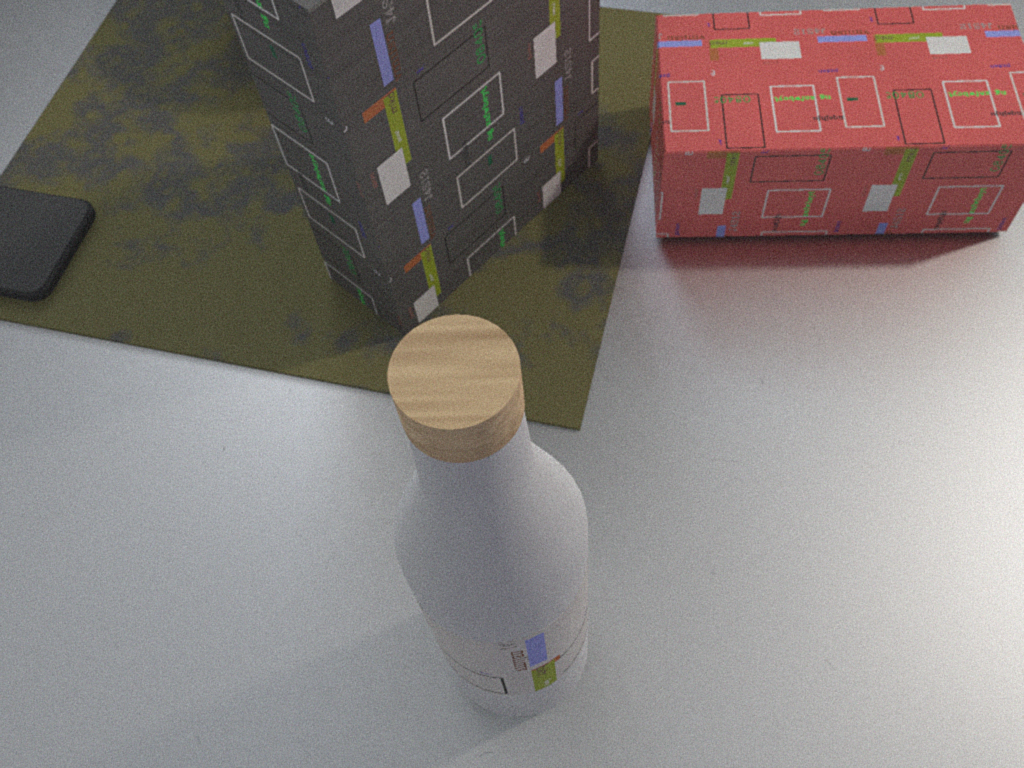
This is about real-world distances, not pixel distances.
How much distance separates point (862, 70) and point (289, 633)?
1.261 feet

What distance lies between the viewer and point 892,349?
476mm

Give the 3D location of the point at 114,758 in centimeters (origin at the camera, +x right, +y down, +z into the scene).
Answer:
(-16.6, 15.7, 40.4)

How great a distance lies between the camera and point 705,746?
1.280 feet

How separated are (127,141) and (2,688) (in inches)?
12.66

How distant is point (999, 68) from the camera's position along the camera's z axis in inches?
18.67

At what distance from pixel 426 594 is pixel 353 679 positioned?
151 millimetres

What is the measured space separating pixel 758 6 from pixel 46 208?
445 millimetres

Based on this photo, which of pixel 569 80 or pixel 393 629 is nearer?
pixel 393 629

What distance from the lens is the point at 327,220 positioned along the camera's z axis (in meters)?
0.456

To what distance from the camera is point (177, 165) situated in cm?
56.8

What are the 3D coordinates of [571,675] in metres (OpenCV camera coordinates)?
(0.024, 0.116, 0.383)

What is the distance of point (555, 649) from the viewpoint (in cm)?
33.1

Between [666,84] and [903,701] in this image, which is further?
[666,84]

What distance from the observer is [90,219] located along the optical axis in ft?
1.789

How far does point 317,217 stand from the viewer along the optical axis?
0.463 meters

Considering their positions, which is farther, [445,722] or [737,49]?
[737,49]
